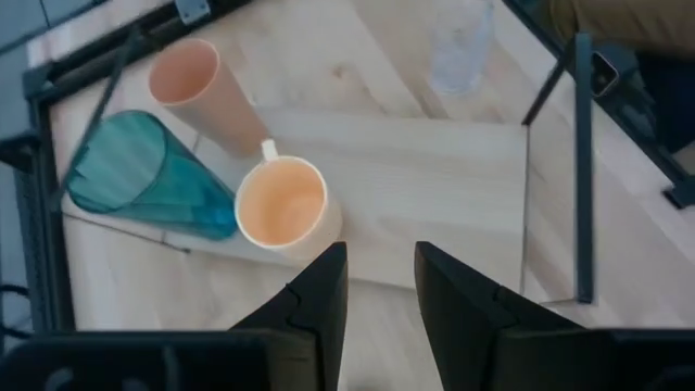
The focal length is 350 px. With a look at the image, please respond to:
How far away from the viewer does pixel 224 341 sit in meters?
0.035

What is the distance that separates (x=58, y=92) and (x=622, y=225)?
2.749 feet

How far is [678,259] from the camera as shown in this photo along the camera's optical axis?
0.350 m

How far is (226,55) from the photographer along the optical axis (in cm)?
56.6

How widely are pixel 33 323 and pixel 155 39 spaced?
0.462 m

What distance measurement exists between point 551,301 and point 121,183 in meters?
0.419

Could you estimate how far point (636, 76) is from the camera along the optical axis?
0.383 meters

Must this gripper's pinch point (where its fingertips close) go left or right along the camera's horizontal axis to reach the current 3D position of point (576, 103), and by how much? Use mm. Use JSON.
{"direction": "right", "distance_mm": 146}

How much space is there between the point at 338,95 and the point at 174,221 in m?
0.288

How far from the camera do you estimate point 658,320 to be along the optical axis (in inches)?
13.22

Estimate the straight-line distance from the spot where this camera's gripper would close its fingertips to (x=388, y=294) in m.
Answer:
0.297

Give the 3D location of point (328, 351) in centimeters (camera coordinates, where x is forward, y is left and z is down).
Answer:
(6.9, 0.4, 3.0)

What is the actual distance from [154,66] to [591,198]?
38.5 centimetres

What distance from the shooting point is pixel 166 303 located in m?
0.436

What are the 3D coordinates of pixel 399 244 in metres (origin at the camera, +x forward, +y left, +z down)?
(0.363, -0.050, 0.047)

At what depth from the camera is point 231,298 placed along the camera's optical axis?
42.4cm

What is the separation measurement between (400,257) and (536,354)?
313 millimetres

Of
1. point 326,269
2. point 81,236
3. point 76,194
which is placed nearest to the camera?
point 326,269

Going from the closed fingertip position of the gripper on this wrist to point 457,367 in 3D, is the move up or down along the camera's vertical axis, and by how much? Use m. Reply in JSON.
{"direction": "down", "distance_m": 0.017}

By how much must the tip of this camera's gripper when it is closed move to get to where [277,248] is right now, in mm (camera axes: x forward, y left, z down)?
(181, 70, 21)

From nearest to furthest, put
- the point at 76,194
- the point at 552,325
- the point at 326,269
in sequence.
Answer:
1. the point at 552,325
2. the point at 326,269
3. the point at 76,194

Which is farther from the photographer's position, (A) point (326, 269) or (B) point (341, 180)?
(B) point (341, 180)

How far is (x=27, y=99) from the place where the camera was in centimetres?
58.6

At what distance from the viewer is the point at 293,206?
1.236ft

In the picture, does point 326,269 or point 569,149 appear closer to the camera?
point 326,269

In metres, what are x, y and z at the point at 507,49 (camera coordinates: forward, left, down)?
(0.475, -0.214, -0.203)

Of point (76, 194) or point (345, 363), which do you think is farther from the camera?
point (345, 363)
